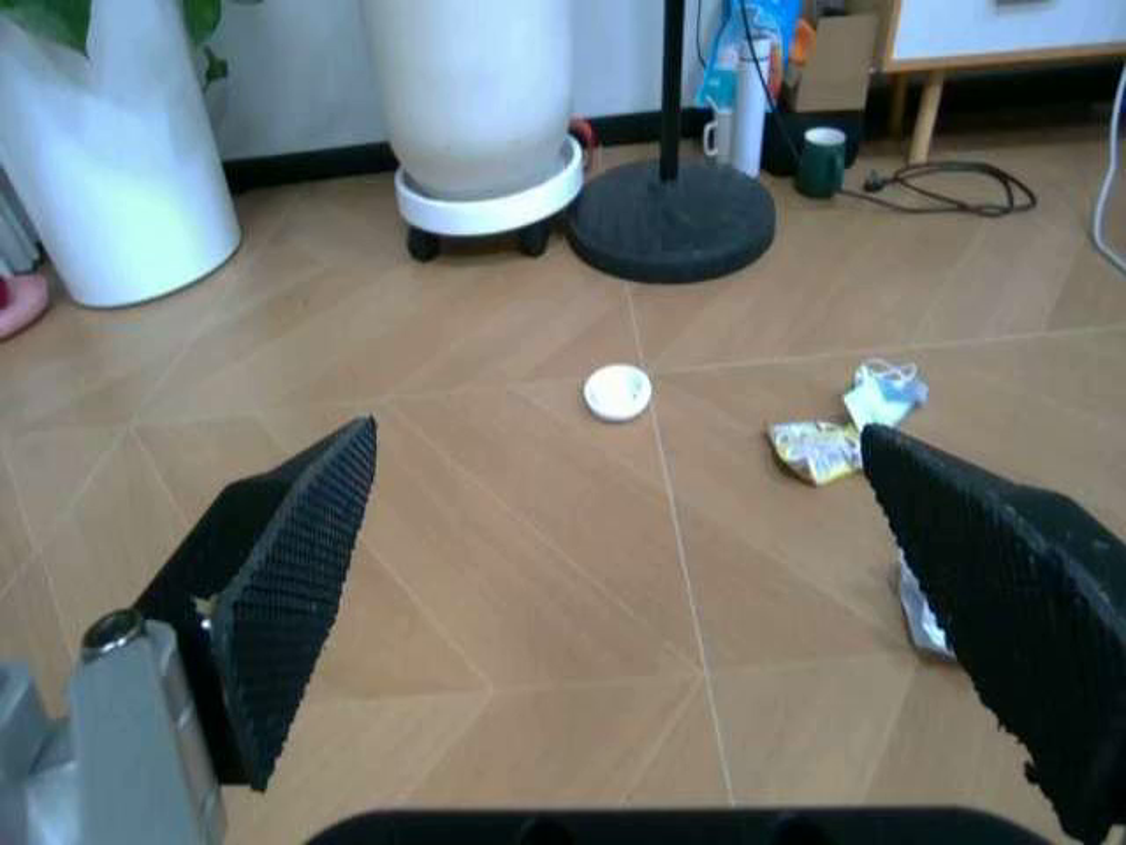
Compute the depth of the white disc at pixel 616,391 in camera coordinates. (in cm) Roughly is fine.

80 cm

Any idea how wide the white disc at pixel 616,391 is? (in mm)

96 mm

